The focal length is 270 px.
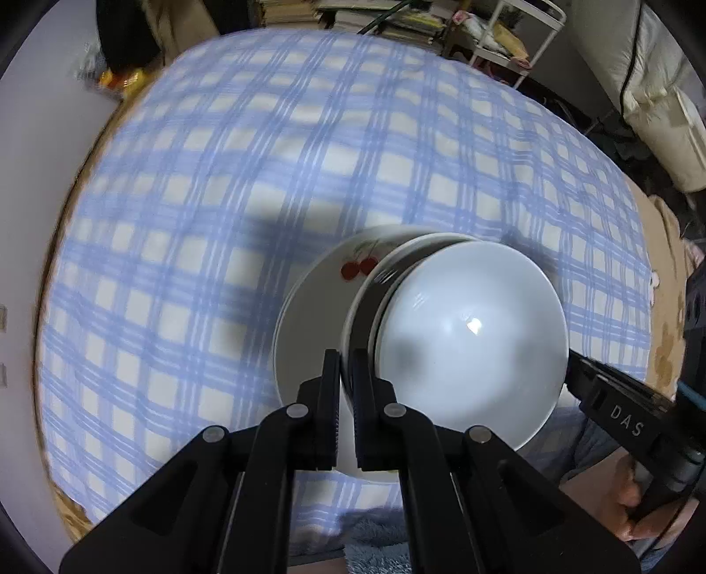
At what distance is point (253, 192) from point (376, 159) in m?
0.11

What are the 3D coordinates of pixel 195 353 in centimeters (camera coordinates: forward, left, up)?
(19.0, 12.4, -5.2)

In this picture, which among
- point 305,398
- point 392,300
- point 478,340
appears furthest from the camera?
point 478,340

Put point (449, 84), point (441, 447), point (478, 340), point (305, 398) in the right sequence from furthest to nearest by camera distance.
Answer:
point (449, 84) > point (478, 340) > point (305, 398) > point (441, 447)

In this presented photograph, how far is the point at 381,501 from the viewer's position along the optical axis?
0.617 ft

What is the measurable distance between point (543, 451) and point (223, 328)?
0.34 meters

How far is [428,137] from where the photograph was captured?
9.37 inches

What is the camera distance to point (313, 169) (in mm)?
223

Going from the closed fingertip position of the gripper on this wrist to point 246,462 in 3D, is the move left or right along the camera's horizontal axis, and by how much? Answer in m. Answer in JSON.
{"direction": "left", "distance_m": 0.029}

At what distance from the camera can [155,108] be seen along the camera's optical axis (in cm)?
23.2

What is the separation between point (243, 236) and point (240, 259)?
1.9 centimetres

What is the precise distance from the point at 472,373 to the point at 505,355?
2.4cm

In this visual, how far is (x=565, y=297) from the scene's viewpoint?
0.756 ft

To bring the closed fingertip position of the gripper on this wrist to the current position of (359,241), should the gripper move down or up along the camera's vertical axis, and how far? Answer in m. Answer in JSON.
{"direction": "up", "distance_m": 0.066}

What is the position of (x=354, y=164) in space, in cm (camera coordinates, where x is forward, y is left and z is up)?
(22.6, -0.5, 11.0)

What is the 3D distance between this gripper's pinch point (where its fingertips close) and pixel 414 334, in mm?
35

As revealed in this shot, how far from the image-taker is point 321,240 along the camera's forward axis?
0.708ft

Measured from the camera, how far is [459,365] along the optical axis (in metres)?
0.14

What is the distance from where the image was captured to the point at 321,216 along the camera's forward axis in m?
0.22

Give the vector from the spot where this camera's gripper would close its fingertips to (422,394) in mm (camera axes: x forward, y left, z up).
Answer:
(6, -40, -23)

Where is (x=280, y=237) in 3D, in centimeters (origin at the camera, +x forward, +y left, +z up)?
(21.2, 5.5, 4.0)

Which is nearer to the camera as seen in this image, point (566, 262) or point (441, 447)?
point (441, 447)

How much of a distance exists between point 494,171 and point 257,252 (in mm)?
253

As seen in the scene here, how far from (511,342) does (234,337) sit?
19.6 cm

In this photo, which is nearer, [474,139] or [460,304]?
[460,304]

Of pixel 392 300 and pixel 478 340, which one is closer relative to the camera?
pixel 392 300

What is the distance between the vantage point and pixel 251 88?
0.780 ft
